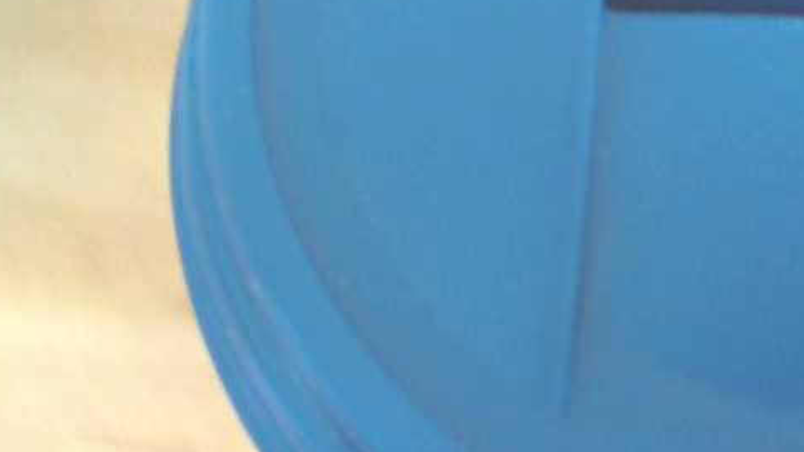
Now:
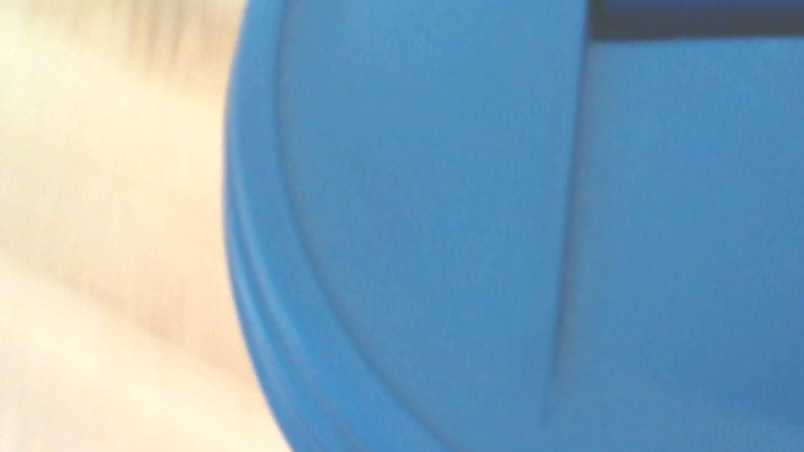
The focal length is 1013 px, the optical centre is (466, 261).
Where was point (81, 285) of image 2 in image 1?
out of view
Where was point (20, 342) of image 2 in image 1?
out of view
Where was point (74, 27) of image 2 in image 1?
out of view
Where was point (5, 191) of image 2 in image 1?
out of view
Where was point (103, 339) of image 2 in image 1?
out of view
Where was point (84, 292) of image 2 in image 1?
out of view
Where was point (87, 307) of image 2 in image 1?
out of view
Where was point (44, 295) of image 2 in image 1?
out of view
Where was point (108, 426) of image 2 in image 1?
out of view
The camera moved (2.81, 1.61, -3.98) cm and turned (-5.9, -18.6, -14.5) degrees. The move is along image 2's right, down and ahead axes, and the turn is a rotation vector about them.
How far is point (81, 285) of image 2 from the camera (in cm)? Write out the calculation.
In image 1: out of view, so can't triangulate
Depth by eye ≈ 43.3 cm
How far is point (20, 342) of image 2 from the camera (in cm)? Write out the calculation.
In image 1: out of view, so can't triangulate
Depth by eye ≈ 42.9 cm
